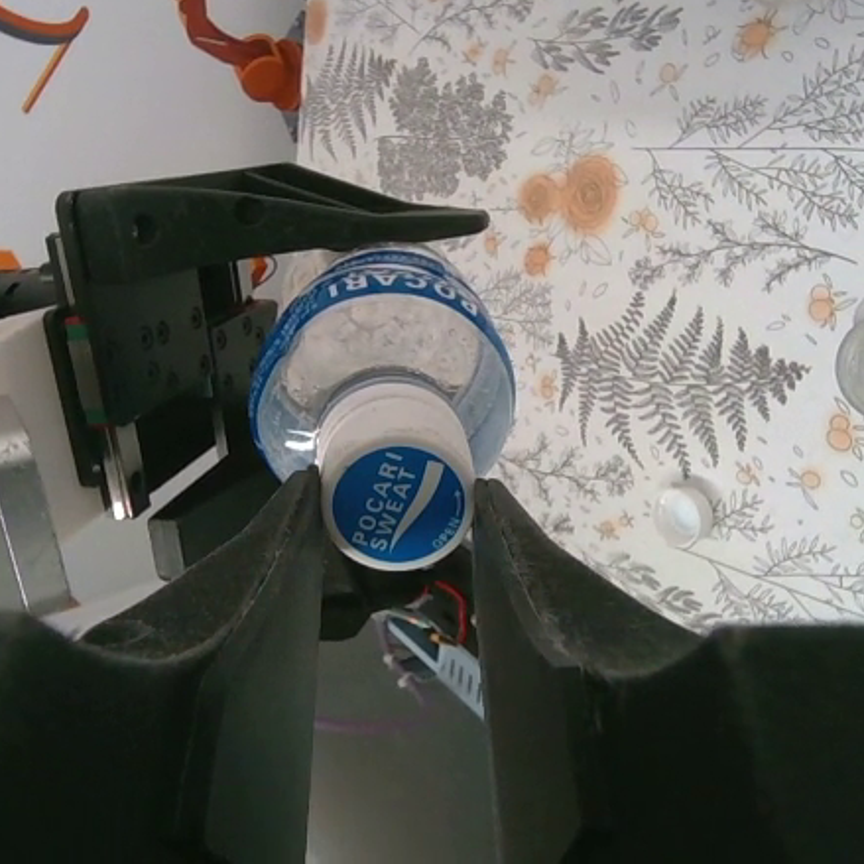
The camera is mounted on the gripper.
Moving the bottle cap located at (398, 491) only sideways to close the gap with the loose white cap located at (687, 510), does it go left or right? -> right
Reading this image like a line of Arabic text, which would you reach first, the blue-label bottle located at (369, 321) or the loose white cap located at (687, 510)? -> the loose white cap
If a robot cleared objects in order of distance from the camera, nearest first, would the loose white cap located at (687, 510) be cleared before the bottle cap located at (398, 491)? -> no
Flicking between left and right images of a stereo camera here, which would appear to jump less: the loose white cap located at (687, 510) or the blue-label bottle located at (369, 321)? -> the loose white cap
